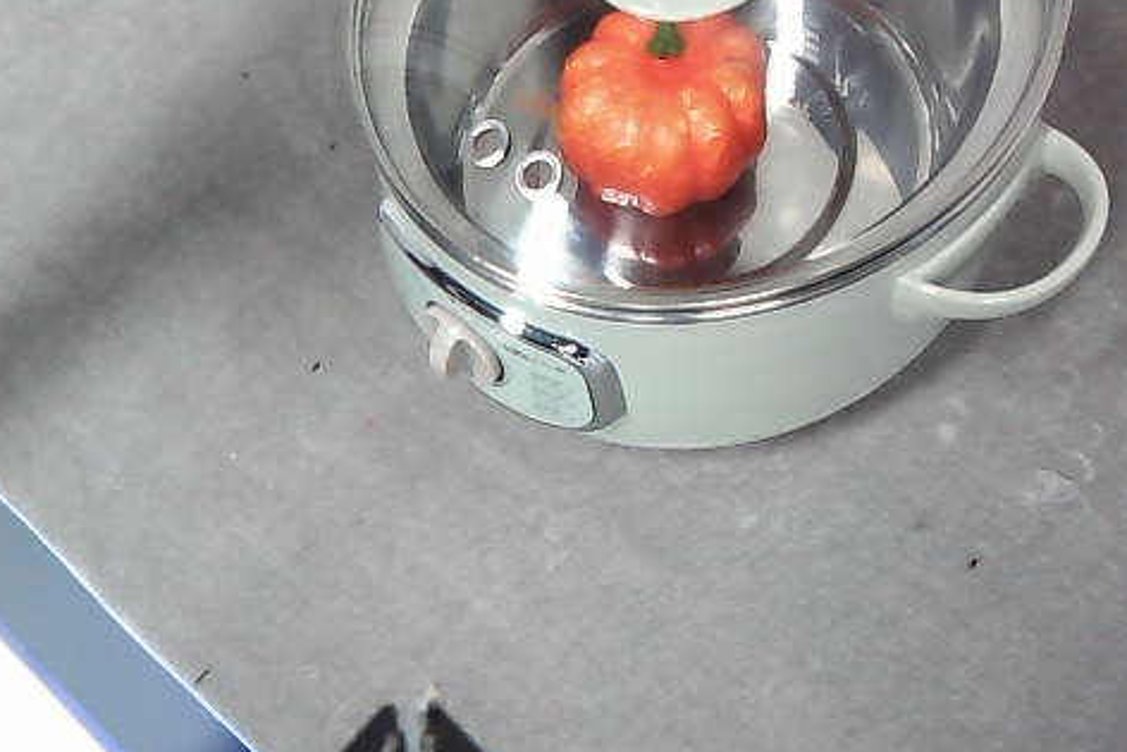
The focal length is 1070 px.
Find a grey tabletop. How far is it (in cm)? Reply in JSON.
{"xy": [108, 313], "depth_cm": 56.3}
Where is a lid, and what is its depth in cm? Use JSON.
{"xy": [867, 75], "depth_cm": 44.9}
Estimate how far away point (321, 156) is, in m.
0.561
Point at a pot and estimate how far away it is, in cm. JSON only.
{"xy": [750, 361], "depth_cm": 36.8}
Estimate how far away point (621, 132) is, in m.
0.404
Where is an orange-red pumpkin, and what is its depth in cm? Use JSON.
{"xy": [660, 106], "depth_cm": 39.8}
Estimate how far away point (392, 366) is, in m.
0.516
